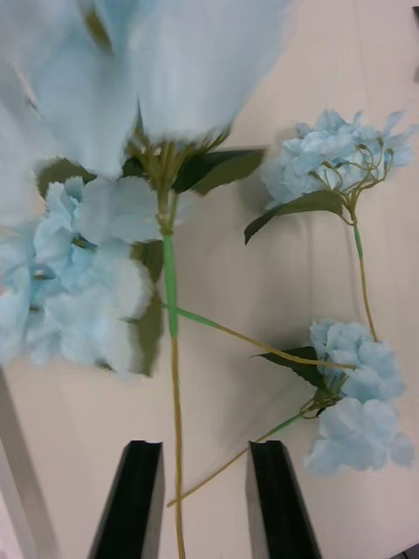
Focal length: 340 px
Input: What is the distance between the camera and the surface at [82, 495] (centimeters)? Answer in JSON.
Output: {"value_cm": 35.2}
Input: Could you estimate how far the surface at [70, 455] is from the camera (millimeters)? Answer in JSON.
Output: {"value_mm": 346}
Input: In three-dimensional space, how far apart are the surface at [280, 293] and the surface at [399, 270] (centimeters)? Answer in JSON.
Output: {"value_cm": 16.5}
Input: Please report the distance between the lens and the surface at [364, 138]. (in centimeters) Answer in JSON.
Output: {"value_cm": 32.3}
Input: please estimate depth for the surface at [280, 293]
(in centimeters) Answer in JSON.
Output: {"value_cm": 39.0}
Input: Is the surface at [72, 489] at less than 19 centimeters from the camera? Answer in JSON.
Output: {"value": false}
